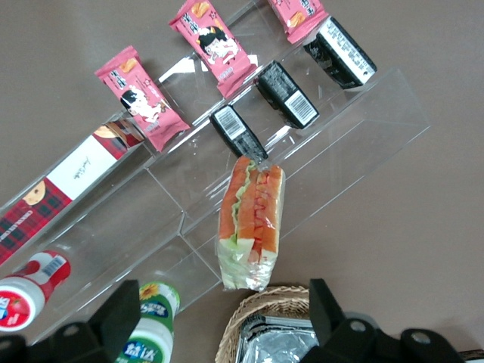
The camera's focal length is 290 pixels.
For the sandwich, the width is 4.8cm.
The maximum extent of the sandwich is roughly 12.9cm.
